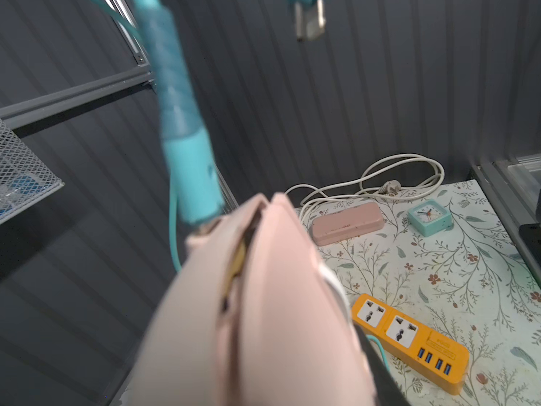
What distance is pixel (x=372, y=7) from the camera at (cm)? Roughly 45.4 centimetres.
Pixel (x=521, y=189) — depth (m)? That's 0.450 metres.
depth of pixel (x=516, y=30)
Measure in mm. Roughly 399 millimetres from the viewpoint.
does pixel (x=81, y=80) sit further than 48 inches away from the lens no
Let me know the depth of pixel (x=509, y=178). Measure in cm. The depth is 48.1 centimetres.
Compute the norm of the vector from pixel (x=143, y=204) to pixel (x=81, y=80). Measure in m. Roughly 0.267 metres in a straight line.
